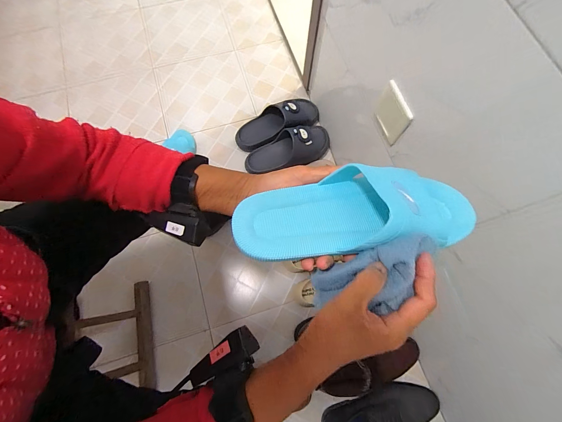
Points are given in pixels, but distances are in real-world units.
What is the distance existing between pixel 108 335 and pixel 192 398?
0.628 meters

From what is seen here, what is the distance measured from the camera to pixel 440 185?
0.307m

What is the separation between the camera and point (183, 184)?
12.49 inches

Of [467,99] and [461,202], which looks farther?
[467,99]

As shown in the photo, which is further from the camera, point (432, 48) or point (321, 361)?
point (432, 48)

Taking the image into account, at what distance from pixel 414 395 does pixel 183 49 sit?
1355mm

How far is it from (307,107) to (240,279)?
23.11 inches

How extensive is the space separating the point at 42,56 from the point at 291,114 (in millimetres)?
1086

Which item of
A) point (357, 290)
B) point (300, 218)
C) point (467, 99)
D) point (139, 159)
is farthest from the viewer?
point (467, 99)

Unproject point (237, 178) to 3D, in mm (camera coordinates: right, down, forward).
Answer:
(-51, -38, 321)

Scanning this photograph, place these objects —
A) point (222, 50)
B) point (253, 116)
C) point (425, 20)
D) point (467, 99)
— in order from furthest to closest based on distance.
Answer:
point (222, 50) > point (253, 116) > point (467, 99) > point (425, 20)

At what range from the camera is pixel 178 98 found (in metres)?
0.990

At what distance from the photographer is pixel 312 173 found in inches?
11.78

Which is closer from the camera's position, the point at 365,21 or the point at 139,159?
the point at 139,159

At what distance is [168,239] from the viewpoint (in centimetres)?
81.8

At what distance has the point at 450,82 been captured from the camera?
28.92 inches

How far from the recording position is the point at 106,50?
1088 mm

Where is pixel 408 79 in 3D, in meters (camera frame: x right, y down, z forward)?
(0.364, -0.375, 0.771)

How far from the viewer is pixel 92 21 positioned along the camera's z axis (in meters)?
1.175

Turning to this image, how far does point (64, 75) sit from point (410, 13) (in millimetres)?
1211

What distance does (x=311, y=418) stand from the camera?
2.197 feet

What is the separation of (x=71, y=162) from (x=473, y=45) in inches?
33.06

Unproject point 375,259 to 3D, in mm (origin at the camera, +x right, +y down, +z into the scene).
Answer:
(87, 45, 250)
